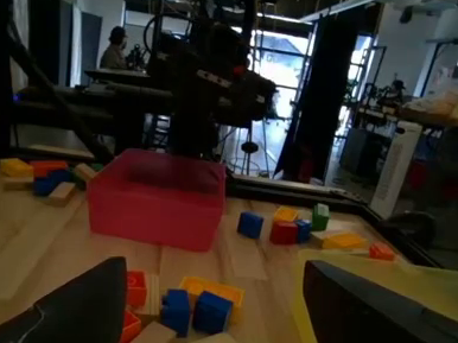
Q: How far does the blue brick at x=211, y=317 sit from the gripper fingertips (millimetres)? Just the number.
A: 256
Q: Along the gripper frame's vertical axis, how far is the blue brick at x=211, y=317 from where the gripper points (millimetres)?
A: down by 161
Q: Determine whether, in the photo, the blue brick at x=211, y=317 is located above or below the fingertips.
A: below
